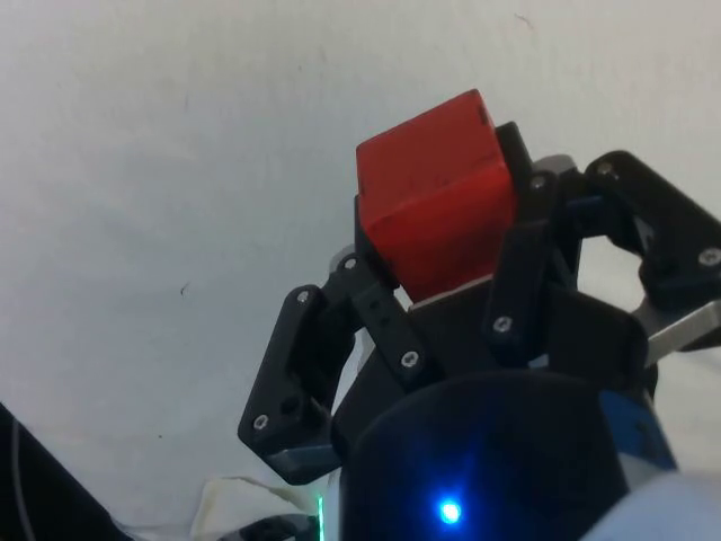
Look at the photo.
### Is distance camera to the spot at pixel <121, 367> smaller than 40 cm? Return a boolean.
false

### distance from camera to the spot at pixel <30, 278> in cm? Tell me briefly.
Its depth is about 57.1 cm.

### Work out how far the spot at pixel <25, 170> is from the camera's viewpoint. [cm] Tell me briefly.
50.3 cm.

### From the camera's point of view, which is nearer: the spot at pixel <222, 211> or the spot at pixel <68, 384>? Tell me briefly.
The spot at pixel <222, 211> is closer.

